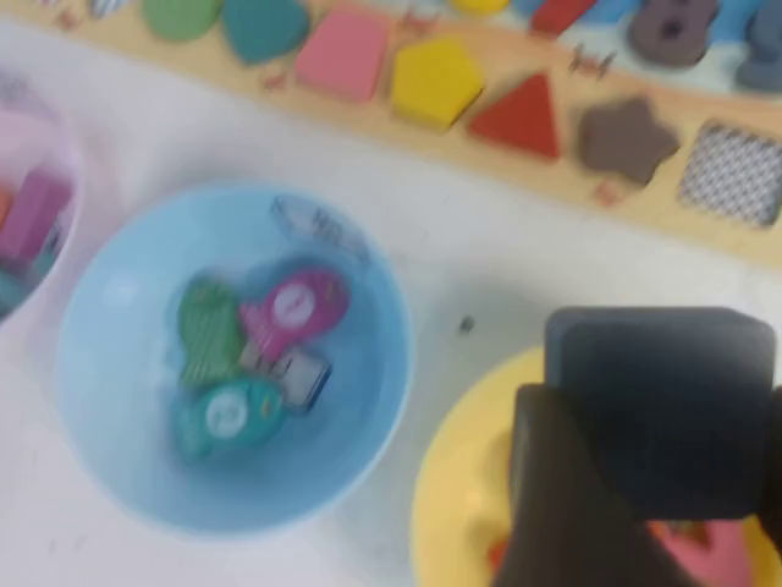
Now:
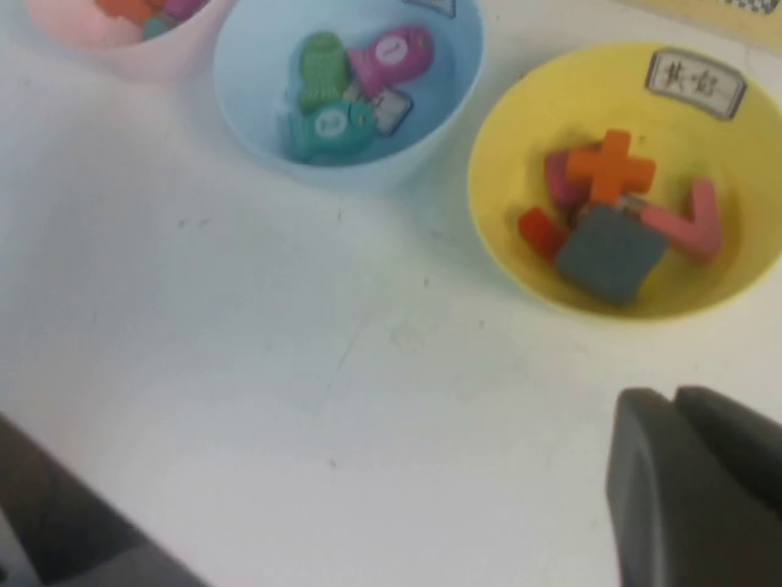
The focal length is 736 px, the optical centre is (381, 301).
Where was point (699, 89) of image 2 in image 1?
hidden
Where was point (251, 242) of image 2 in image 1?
[142, 575]
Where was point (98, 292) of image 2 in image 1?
out of view
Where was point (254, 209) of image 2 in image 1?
[143, 527]
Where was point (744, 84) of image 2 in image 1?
hidden
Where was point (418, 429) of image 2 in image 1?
out of view
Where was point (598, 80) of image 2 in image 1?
hidden
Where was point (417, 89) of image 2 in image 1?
[333, 345]
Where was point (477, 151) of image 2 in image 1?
[417, 483]
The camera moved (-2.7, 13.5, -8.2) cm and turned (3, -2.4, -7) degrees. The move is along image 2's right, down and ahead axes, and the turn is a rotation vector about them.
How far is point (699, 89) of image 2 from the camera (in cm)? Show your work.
In image 1: hidden, so can't triangulate
Depth by eye: about 30.3 cm
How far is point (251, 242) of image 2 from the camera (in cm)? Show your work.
In image 1: (142, 575)
Lens distortion: small
Corrected for the turn = (142, 575) rotated by (-3, 2.4, 7) degrees = (137, 586)
Disparity in y = 586 - 242 = 344 px
Pixels from centre = 586 - 301 = 285 px
Depth = (focal length * move down - pixels from centre * move ahead) / disparity = (736 * 13.5 - 285 * (-8.2)) / 344 = (9936 - (-2337)) / 344 = 12273 / 344 = 35.7 cm
